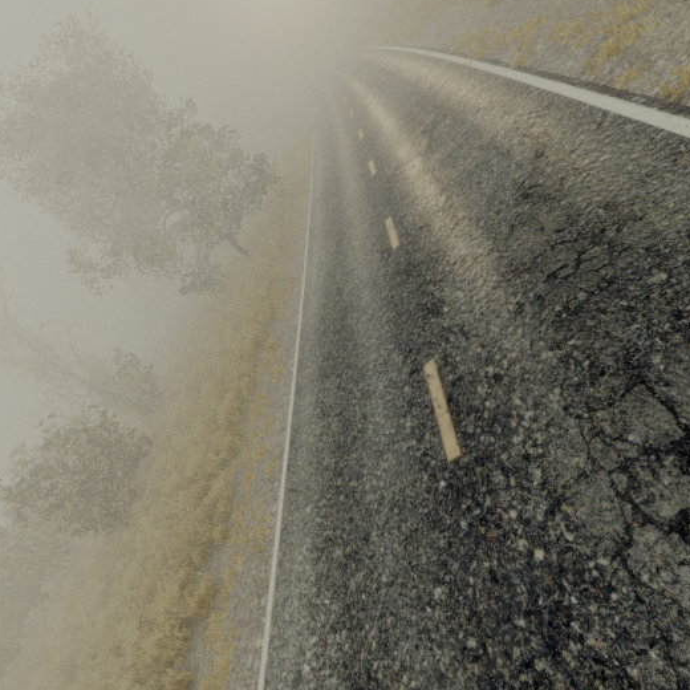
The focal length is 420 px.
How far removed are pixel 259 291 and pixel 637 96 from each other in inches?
514

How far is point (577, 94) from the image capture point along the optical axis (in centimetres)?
636

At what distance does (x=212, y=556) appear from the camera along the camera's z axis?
8.79m

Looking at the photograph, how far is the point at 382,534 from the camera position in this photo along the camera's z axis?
16.1ft

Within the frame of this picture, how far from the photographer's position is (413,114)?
1239 centimetres

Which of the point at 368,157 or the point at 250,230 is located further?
the point at 250,230

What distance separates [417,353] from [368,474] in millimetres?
1768

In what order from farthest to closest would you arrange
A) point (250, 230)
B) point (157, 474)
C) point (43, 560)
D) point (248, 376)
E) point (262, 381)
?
point (250, 230) → point (43, 560) → point (157, 474) → point (248, 376) → point (262, 381)

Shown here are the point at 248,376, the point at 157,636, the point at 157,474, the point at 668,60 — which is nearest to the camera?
the point at 668,60

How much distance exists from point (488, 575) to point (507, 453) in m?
1.04

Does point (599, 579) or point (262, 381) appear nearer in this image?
point (599, 579)

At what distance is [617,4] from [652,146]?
4.19 metres

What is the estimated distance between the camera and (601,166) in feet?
16.9

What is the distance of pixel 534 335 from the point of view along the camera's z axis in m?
4.61

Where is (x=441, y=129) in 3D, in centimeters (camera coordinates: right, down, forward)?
(224, -513, 995)

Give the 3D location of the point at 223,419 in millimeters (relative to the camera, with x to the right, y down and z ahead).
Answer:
(-3371, 2027, 11575)

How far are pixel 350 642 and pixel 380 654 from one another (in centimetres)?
47

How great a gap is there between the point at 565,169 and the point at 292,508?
6.27 meters

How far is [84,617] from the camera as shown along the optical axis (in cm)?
1257

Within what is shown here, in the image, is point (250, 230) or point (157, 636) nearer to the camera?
point (157, 636)

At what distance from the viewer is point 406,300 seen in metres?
7.08

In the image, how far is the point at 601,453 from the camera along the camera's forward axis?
3.50 meters

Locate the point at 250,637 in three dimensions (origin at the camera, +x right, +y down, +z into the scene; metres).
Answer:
(-1.42, 4.26, 6.41)
